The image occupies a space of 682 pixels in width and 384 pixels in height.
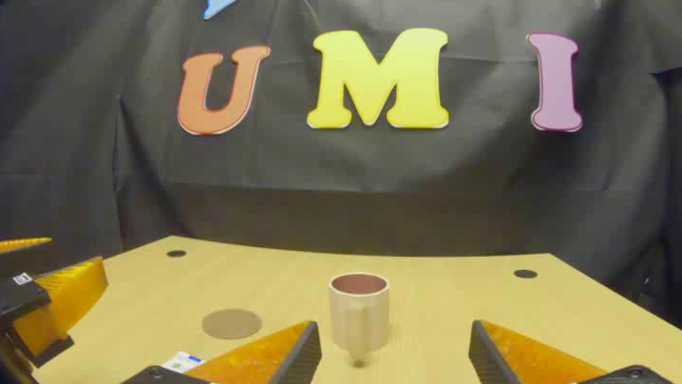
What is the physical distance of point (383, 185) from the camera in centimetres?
71.5

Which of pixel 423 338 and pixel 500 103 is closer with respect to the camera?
pixel 423 338

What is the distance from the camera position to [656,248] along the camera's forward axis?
0.520 metres

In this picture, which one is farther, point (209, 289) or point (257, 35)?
point (257, 35)

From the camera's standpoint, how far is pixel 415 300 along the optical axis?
1.599ft

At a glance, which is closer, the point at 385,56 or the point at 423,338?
the point at 423,338

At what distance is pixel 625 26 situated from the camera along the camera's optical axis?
0.471 meters

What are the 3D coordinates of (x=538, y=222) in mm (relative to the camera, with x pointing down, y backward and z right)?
(90, -651, 492)

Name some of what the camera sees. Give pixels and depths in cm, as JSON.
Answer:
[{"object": "cup", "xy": [360, 313], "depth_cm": 31.4}]

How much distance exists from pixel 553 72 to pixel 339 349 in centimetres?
81.0

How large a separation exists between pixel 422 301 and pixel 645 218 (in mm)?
718

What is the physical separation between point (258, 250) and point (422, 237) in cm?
42.0

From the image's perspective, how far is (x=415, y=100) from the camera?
27.10 inches

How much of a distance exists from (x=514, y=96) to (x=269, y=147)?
629 mm

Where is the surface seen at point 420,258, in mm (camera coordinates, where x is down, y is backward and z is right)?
(180, -694, 185)

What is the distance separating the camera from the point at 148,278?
0.533 metres

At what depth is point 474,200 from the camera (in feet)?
2.222

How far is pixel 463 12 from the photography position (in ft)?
2.118
